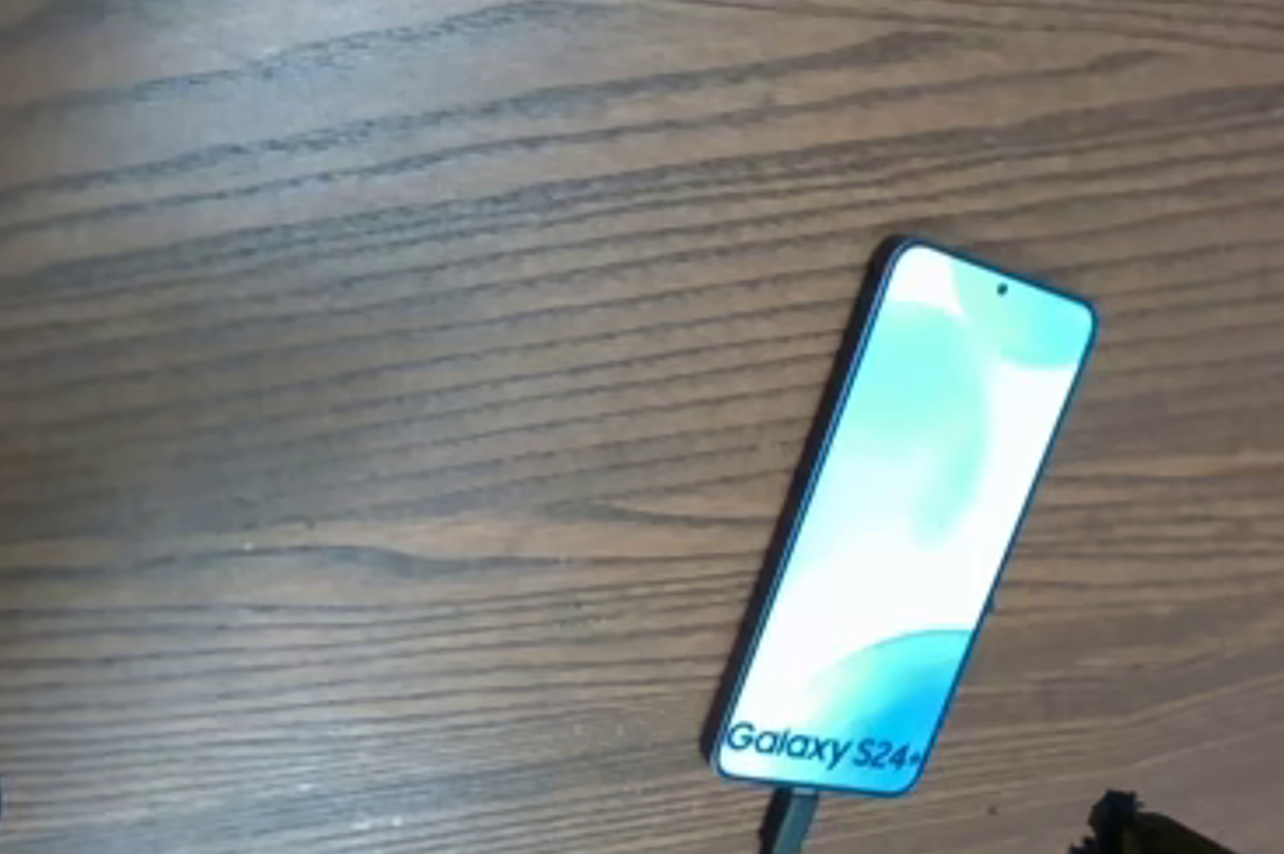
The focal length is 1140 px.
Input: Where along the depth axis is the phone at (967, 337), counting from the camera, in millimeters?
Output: The camera is 308 mm from the phone at (967, 337).
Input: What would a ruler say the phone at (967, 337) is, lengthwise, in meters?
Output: Roughly 0.155 m at its longest.
